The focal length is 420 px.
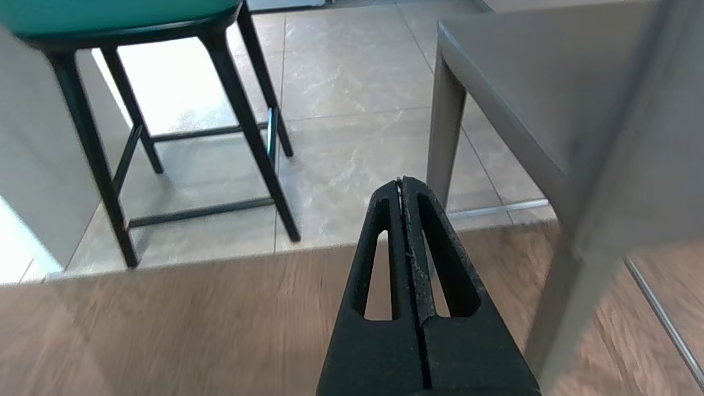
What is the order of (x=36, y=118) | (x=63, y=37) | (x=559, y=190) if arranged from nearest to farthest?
(x=559, y=190) → (x=63, y=37) → (x=36, y=118)

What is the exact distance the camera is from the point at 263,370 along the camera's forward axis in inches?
31.83

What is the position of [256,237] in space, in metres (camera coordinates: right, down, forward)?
(-0.242, 0.100, 1.066)

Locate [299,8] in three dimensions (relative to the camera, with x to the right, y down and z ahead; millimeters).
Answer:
(-285, -1025, 2291)

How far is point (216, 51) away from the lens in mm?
756

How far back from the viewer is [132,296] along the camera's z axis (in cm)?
95.2

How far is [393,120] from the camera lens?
143.5 centimetres

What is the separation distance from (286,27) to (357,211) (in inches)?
53.85

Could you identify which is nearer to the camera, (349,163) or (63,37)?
(63,37)

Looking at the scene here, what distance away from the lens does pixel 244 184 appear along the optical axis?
1.218 metres

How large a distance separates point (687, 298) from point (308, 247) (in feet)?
2.801

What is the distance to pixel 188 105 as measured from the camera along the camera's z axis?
5.195 ft

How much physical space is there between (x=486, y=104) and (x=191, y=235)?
34.04 inches

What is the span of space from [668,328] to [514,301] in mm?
281

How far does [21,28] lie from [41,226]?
48.7 cm

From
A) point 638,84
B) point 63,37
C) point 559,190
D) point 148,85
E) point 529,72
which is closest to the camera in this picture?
point 638,84

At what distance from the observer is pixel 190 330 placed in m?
0.882

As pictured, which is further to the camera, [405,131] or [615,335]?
[405,131]

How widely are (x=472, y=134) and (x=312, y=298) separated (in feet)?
2.460

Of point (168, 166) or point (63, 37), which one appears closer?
point (63, 37)

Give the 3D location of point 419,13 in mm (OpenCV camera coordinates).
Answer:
(348, -949, 2151)

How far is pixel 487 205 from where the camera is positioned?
1100 mm

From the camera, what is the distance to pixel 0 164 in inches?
34.22
